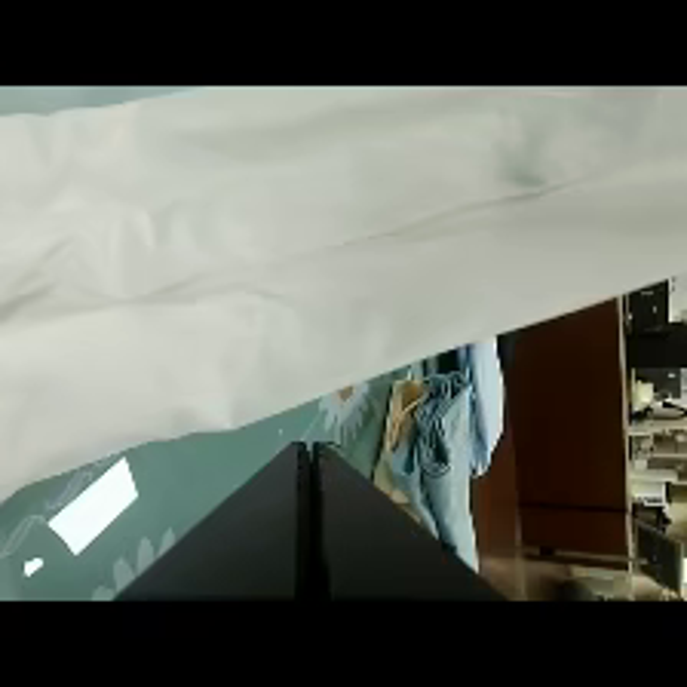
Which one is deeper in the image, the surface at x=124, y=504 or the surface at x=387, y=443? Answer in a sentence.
Between the surface at x=124, y=504 and the surface at x=387, y=443, the one that lies farther from the camera is the surface at x=387, y=443.
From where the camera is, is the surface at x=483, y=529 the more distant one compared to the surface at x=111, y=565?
Yes.
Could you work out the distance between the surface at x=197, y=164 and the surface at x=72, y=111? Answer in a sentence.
The surface at x=197, y=164 and the surface at x=72, y=111 sit about 10.3 centimeters from each other.
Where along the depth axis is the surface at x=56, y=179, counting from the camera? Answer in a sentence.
Measured from the camera, the surface at x=56, y=179 is 34.5 centimeters away.
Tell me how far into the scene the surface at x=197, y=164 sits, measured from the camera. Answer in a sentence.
The surface at x=197, y=164 lies at roughly 44.8 centimeters from the camera.
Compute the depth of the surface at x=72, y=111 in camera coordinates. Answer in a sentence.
The surface at x=72, y=111 sits 35.4 centimeters from the camera.
